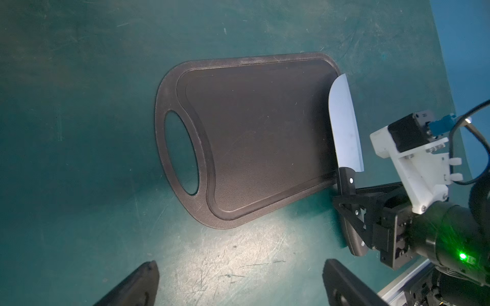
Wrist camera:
[request] Give me the in-plane correction for aiming the gripper at the knife. (Unit: centimeters) Reply in plain English.
[reply] To line the gripper up with the knife, it should move 16.0 cm to the right and 1.7 cm up.
[request] In the direction the fingers point, how far is the knife ahead of the jaws, in centimeters? Reply in plain English.
[reply] To be level with the knife, the gripper must still advance 20.7 cm.
